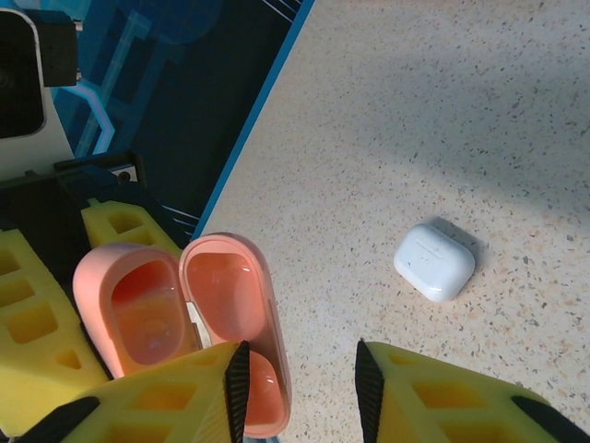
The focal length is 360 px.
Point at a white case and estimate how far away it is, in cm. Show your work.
Location: (433, 263)
Endpoints: (403, 240), (464, 285)
Apparent span = √((464 − 403)² + (285 − 240)²) = 76 px
Physical span ≈ 5.5 cm
Distance from the camera = focal length × physical span ÷ apparent span = 360 × 5.5 ÷ 76 = 26.1 cm
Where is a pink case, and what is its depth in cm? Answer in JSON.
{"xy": [222, 305], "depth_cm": 9.3}
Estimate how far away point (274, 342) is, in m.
0.089
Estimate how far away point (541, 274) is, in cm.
21.6
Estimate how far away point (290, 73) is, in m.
0.601
